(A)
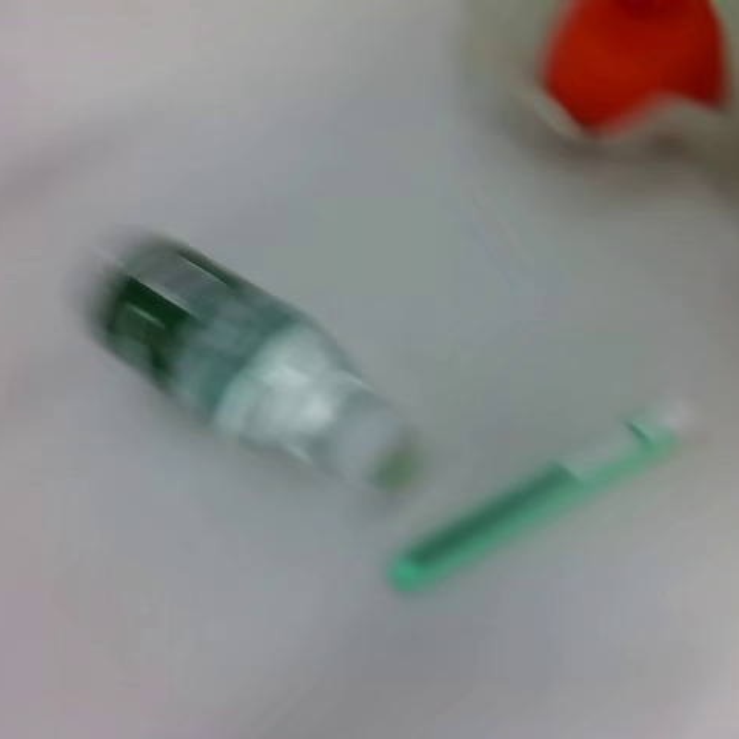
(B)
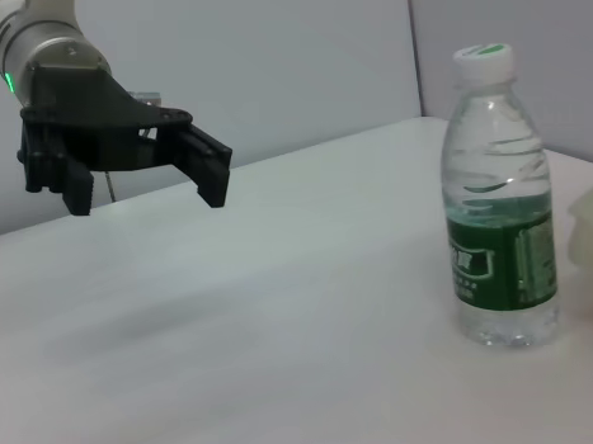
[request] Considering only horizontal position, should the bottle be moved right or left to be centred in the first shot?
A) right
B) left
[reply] A)
